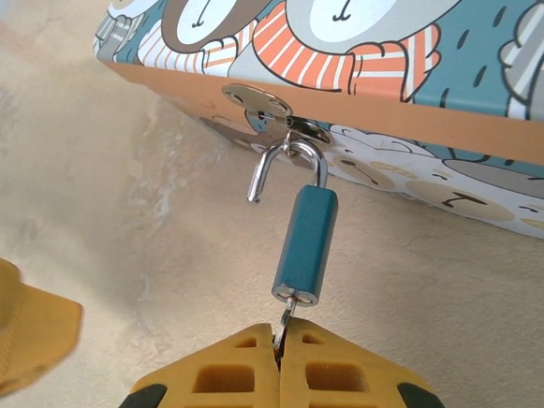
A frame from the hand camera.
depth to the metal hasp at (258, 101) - 9.4 centimetres
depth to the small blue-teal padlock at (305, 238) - 8.4 centimetres
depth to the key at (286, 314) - 9.0 centimetres
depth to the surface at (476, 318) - 10.4 centimetres
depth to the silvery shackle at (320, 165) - 9.7 centimetres
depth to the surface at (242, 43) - 8.7 centimetres
